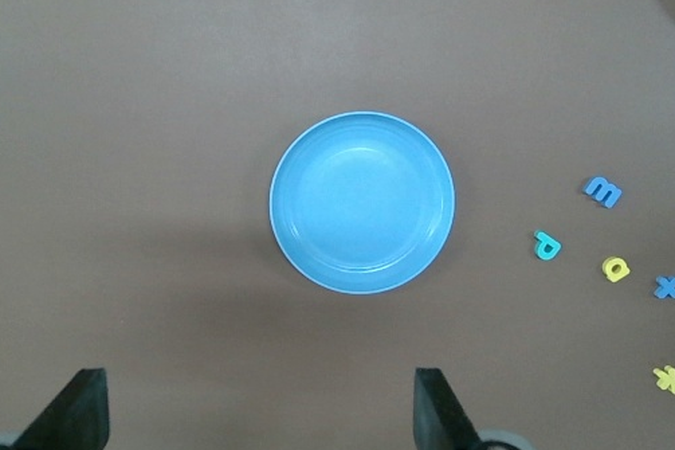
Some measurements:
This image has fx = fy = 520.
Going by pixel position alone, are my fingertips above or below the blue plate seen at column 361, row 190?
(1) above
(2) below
2
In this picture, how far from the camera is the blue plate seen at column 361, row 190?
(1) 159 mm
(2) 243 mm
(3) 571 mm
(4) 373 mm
3
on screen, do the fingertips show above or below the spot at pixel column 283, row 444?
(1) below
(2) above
2
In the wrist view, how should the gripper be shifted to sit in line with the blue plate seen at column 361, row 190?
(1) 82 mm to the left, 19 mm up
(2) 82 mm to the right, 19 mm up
2
